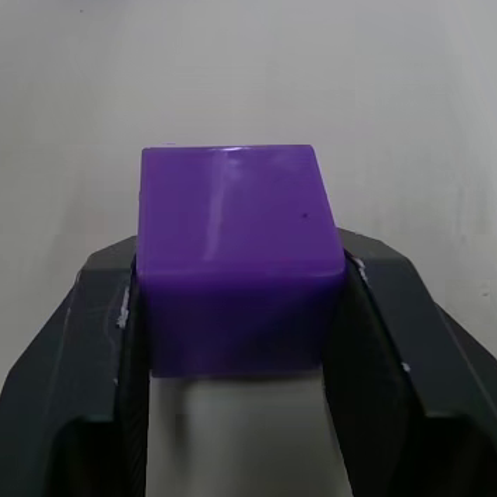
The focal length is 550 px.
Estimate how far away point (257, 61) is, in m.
0.138
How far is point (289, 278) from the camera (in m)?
0.076
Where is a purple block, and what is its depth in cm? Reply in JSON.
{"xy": [239, 254], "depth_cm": 7.8}
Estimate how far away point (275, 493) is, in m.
0.082
